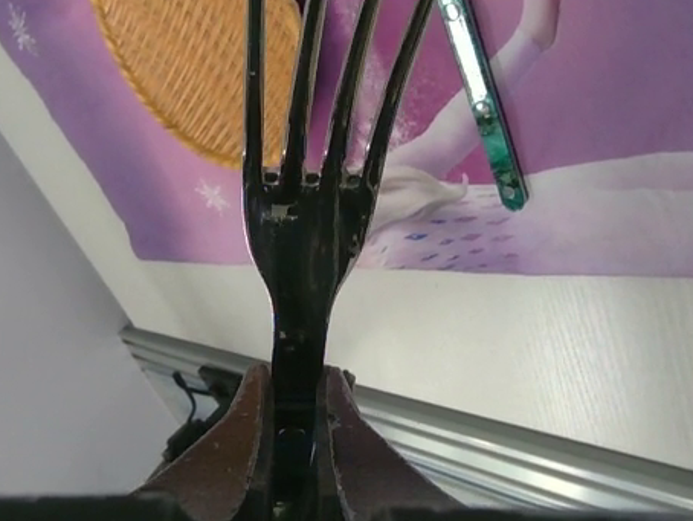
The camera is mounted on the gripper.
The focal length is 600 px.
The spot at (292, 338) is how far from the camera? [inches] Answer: 4.9 in
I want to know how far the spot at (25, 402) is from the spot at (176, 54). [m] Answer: 0.610 m
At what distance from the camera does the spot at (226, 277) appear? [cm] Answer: 56.0 cm
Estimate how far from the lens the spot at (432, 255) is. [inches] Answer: 14.6 in
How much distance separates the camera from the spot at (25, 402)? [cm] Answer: 78.6 cm
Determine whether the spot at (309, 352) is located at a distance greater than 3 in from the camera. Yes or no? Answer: yes
